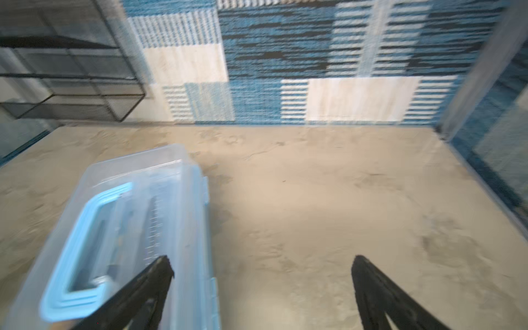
In this image, the blue handle @ (65,304) sits on the gripper's left.
The distance between the lens and the blue handle @ (65,304) is 6 inches.
